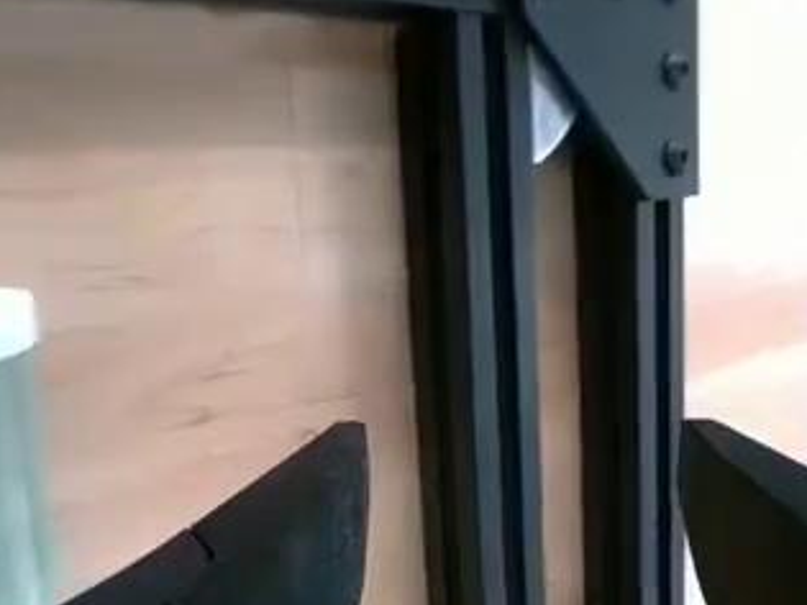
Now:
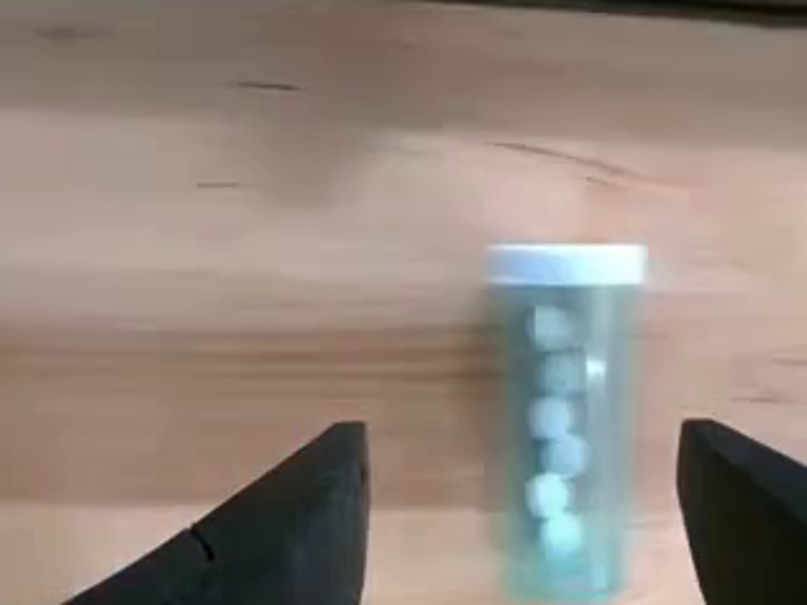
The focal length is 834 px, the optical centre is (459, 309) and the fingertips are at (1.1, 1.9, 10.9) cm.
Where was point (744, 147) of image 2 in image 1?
[126, 144]
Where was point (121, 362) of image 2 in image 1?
out of view
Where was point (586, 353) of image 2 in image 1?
out of view
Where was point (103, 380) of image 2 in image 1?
out of view
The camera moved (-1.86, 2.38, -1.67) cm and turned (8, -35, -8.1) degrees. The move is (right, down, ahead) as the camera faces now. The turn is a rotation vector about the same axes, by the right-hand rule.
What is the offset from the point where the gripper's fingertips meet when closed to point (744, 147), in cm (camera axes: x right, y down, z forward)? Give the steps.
Same point in image 1: (126, 144)
Lens distortion: small
With the camera's turn undone = (126, 144) rotated by (-8, 35, 8.1) degrees = (672, 263)
Shift in y = 263 - 147 = 116 px
Pixels from centre = 263 - 309 = -46 px
Depth = (focal length * move down - pixels from centre * move ahead) / shift = (834 * 2.38 - (-46) * (-1.67)) / 116 = (1984.92 - 76.82) / 116 = 1908.1 / 116 = 16.4 cm
Right of the camera = (x - centre x) * depth / focal length = (744 - 459) * 16.4 / 834 = 5.6 cm
Down from the camera = (y - centre y) * depth / focal length = (147 - 309) * 16.4 / 834 = -3.2 cm
Offset = (right, down, depth) - fingertips = (5.6, -3.2, 16.4) - (1.1, 1.9, 10.9) = (4.5, -5.1, 5.5) cm
Between the fingers? no
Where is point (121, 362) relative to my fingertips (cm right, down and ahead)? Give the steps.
Same point in image 1: out of view, so can't triangulate
Estimated depth: about 15.4 cm
Right of the camera = (x - centre x) * depth / focal length = (121 - 459) * 15.4 / 834 = -6.2 cm
Down from the camera = (y - centre y) * depth / focal length = (362 - 309) * 15.4 / 834 = 1.0 cm
Offset = (right, down, depth) - fingertips = (-6.2, 1.0, 15.4) - (1.1, 1.9, 10.9) = (-7.3, -0.9, 4.5) cm
Between the fingers? no
